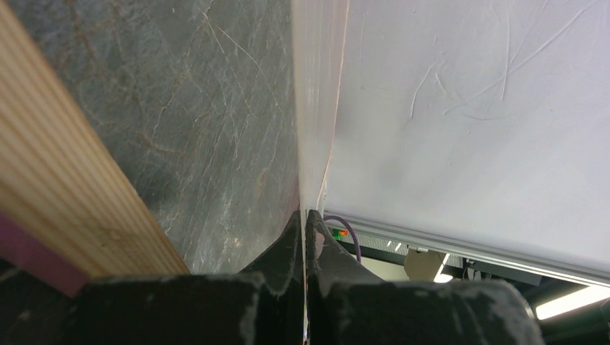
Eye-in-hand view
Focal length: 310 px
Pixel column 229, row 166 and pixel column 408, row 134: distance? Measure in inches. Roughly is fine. 18
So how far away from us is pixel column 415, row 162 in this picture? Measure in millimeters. 601
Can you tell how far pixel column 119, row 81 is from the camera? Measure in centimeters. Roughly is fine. 7
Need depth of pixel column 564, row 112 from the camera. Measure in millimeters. 444
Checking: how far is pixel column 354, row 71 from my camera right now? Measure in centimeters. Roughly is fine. 47
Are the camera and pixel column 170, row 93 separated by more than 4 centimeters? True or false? true
